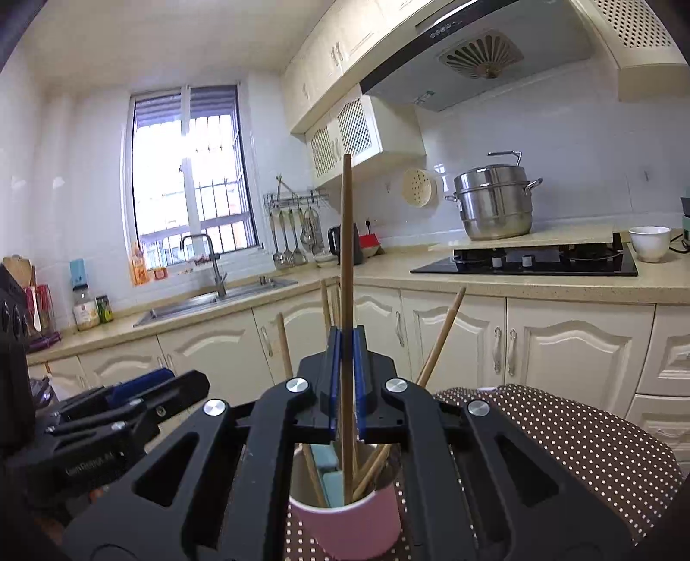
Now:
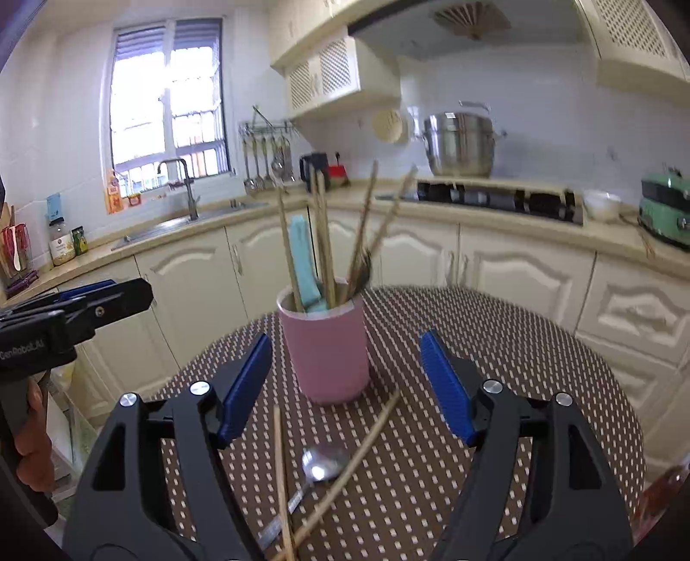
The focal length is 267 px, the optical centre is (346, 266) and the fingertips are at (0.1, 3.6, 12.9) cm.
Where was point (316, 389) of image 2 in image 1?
[342, 554]
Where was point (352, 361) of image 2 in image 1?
[380, 528]
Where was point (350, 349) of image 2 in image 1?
[378, 523]
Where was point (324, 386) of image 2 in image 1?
[350, 552]
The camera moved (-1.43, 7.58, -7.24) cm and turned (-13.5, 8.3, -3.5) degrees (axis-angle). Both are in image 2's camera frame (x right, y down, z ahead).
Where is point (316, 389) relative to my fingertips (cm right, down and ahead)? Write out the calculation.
Match in image 1: (342, 554)
Lens distortion: too large to triangulate
Depth by eye ≈ 24.0 cm
Right of the camera ≈ -2.9 cm
Down from the camera ≈ 12.0 cm
From the fingertips = (right, down, depth) − fingertips = (-2.9, 12.0, 24.0) − (0.1, 3.6, 12.9) = (-3.0, 8.4, 11.1) cm
Between the fingers? no
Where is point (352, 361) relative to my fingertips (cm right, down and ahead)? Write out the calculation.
Match in image 1: (380, 528)
Lens distortion: too large to triangulate
Depth by eye ≈ 23.8 cm
Right of the camera ≈ 0.5 cm
Down from the camera ≈ 8.9 cm
From the fingertips = (right, down, depth) − fingertips = (0.5, 8.9, 23.8) − (0.1, 3.6, 12.9) = (0.4, 5.3, 10.9) cm
Between the fingers? no
